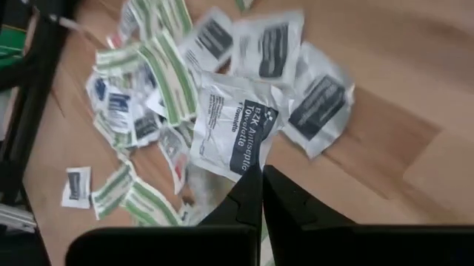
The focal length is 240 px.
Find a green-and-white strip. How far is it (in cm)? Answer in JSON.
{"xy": [145, 202], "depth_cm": 22.2}
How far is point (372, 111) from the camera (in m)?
0.127
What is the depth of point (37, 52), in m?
0.359
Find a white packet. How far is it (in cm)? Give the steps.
Position in the image: (315, 125)
Edge pixels: (309, 156), (330, 60)
Span in the image = √((330 − 309)² + (156 − 60)²) = 98 px
Physical span ≈ 5.8 cm
Depth = focal length × physical span ÷ span in the image = 240 × 5.8 ÷ 98 = 14.2 cm
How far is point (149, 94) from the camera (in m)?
0.225
